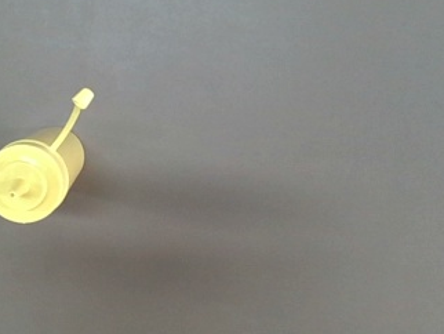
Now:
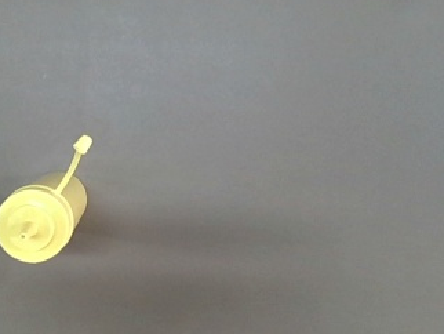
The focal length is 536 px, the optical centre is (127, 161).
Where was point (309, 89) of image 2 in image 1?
[329, 55]
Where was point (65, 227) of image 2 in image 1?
[59, 186]
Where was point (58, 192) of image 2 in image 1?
[53, 149]
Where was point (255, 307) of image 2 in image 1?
[253, 281]
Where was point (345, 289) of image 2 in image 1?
[348, 268]
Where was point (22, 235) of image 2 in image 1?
[12, 193]
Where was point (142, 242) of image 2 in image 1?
[140, 206]
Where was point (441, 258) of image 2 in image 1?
out of view
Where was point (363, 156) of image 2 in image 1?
[380, 131]
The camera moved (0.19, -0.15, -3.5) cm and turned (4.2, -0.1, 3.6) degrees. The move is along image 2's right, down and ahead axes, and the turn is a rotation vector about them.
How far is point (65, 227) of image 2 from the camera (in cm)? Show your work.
Same point in image 1: (59, 186)
Lens distortion: small
With the camera's turn undone = (59, 186) rotated by (-4.2, 0.1, -3.6) degrees = (62, 230)
Disparity in x = 62 - 65 = -3 px, too small to triangulate
Depth by eye ~ 43.0 cm
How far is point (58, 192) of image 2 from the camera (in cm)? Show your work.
Same point in image 1: (53, 149)
Lens distortion: small
With the camera's turn undone = (53, 149) rotated by (-4.2, 0.1, -3.6) degrees = (54, 193)
Disparity in x = 54 - 58 = -4 px, too small to triangulate
Depth by eye ~ 45.1 cm
